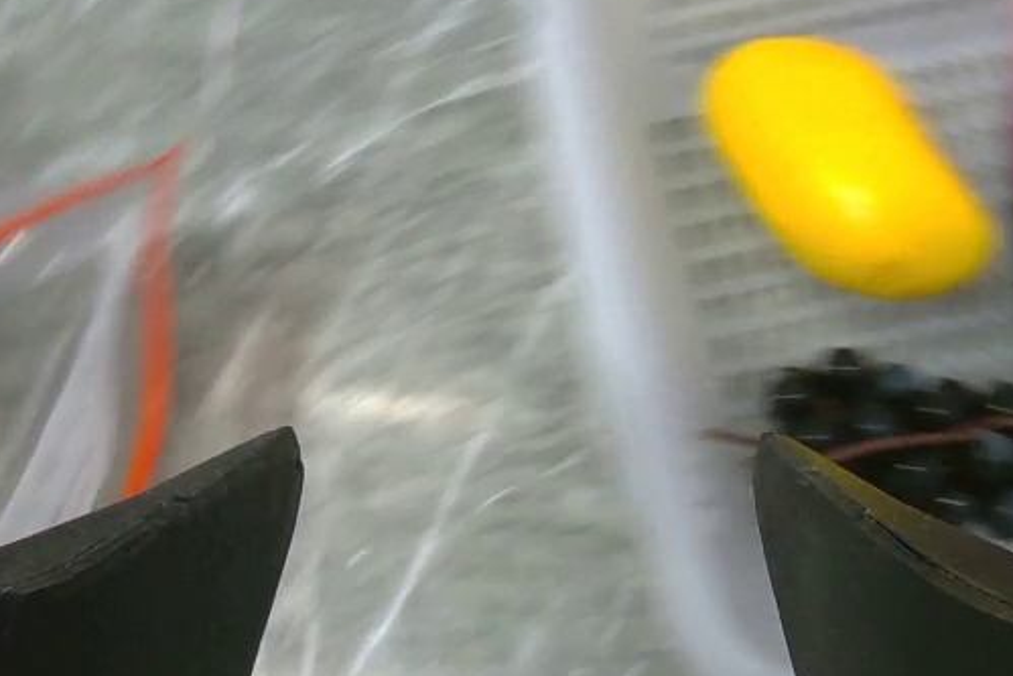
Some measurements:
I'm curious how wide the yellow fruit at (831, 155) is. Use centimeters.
6.4 cm wide.

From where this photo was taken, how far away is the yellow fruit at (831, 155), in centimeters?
Close to 26.7 cm.

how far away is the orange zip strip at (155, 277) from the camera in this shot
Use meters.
The depth is 0.336 m.

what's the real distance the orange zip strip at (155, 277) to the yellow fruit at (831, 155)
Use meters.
It's about 0.273 m.

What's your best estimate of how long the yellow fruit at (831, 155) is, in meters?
It's 0.109 m long.

